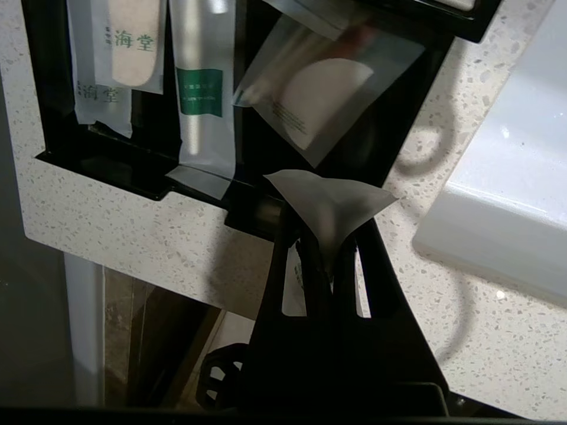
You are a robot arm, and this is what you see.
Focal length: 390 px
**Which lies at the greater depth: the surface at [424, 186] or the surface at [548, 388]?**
the surface at [548, 388]

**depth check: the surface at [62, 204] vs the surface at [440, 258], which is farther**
the surface at [62, 204]

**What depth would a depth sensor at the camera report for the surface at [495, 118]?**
34.5cm

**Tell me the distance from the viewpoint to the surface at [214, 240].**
31.6cm

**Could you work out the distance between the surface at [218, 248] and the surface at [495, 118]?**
27.4cm

